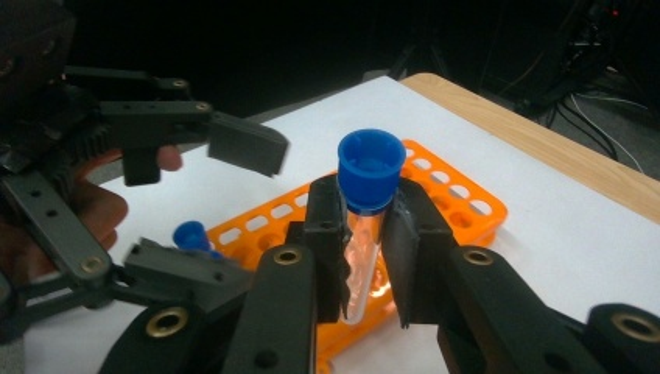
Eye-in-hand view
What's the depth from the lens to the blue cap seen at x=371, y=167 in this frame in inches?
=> 3.0 inches
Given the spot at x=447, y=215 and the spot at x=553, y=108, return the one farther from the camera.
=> The spot at x=553, y=108
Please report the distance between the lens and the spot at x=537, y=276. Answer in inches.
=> 11.0 inches
